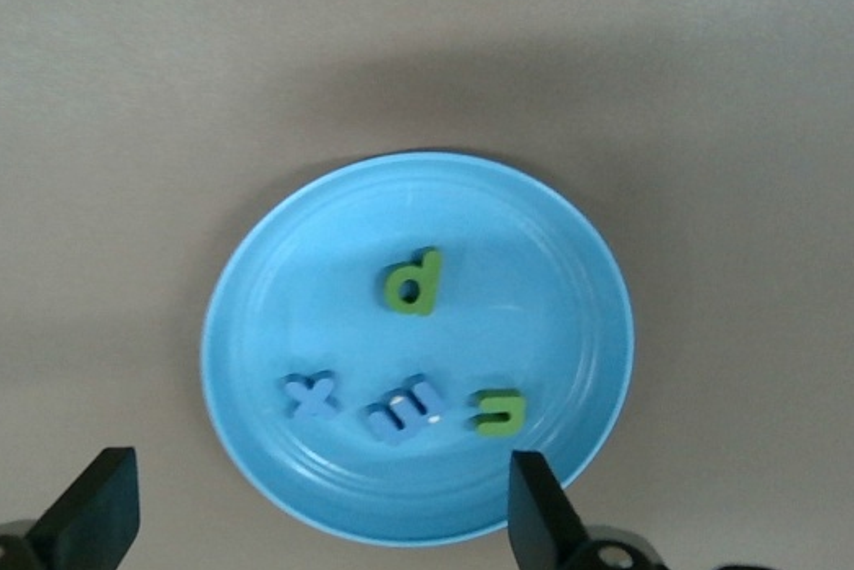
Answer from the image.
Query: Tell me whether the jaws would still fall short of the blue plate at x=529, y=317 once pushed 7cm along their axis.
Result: yes
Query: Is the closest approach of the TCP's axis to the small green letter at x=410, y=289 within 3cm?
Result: no
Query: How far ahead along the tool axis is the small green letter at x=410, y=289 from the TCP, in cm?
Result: about 14.3cm
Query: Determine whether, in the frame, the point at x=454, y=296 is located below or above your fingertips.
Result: above
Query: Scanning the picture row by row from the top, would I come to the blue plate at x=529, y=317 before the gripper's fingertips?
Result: yes
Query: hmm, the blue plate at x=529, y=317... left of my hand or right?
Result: right
